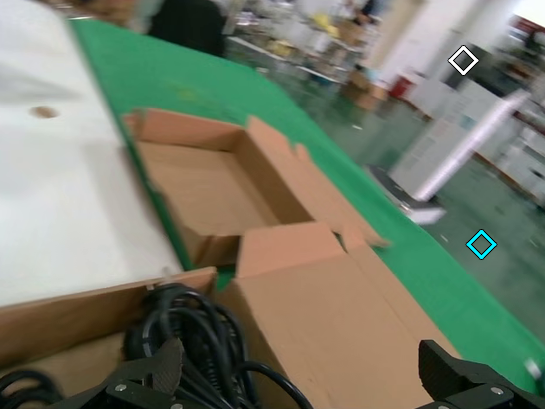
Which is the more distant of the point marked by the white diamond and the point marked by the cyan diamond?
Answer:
The point marked by the white diamond.
